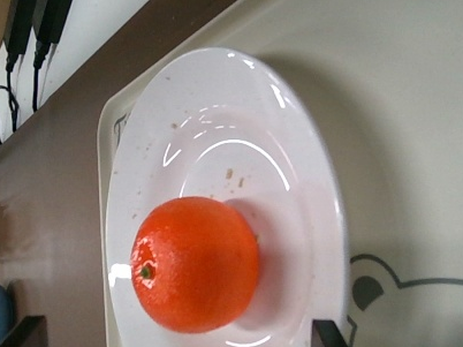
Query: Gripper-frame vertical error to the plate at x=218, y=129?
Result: You'd move 6.9 centimetres up.
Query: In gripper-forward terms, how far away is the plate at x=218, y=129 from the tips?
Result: Something like 11.2 centimetres.
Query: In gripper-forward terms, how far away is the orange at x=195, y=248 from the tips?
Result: Something like 5.4 centimetres.
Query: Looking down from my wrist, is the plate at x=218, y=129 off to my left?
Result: No
